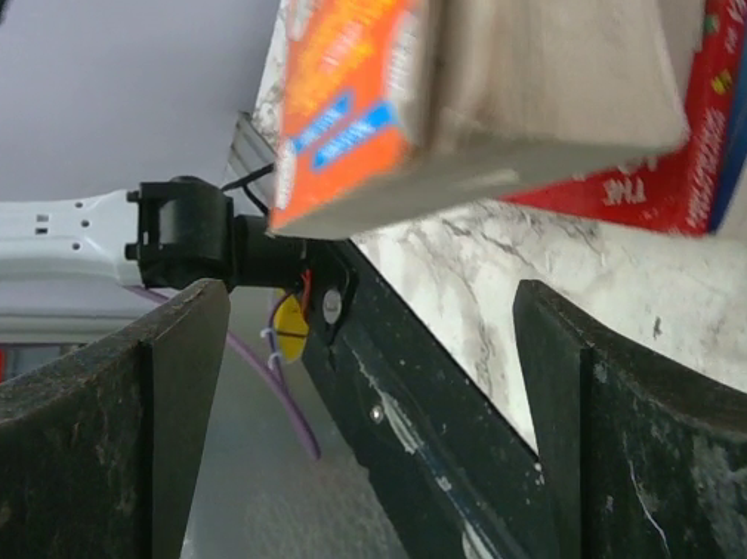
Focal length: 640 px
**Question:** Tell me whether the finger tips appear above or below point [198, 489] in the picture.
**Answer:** above

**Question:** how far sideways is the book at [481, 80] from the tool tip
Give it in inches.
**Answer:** right 0.8 inches

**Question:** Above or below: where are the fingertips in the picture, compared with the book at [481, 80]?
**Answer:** below

